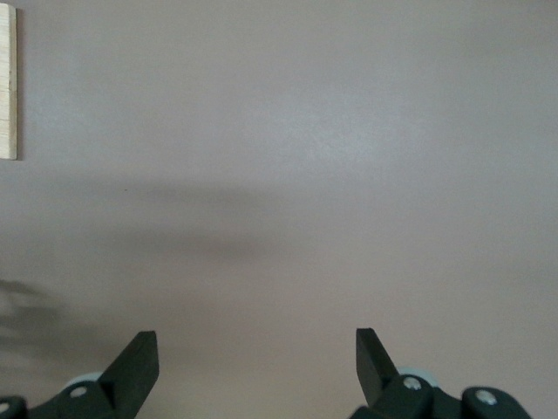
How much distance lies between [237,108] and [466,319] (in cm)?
55.7

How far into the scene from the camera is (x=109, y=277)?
0.598m

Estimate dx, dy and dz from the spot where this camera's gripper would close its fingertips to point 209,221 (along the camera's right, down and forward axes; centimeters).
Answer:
(-11.3, -4.2, 42.2)

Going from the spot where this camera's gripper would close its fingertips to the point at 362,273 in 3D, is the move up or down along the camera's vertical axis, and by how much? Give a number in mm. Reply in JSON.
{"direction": "down", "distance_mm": 52}

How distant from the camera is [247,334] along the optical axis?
615 mm

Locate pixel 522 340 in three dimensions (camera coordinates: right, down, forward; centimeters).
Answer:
(44.9, 24.0, 62.1)

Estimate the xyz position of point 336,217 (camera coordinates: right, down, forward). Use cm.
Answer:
(9.5, 1.2, 58.6)

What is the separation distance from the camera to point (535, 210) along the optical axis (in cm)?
58.7

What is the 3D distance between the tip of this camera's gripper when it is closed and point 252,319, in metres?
0.470

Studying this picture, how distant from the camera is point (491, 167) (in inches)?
22.65

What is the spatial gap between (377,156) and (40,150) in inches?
22.50

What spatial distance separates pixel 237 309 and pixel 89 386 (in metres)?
0.518

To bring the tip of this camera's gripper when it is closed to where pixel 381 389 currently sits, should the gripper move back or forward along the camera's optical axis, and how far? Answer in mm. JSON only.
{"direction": "back", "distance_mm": 50}

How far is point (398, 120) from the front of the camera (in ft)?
1.848

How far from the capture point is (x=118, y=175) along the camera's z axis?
0.573 meters

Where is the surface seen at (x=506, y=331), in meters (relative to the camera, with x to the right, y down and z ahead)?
(0.417, 0.223, 0.619)

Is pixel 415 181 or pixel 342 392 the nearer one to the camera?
pixel 415 181

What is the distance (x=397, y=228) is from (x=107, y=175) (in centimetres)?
50.8

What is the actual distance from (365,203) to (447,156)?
160 mm

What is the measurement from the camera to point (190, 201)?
1.904 ft

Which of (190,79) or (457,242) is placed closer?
(190,79)

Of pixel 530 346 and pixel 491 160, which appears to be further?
pixel 530 346

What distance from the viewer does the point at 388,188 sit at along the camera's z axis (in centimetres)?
58.0

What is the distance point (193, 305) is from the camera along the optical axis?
0.606 m

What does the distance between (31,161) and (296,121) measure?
454mm
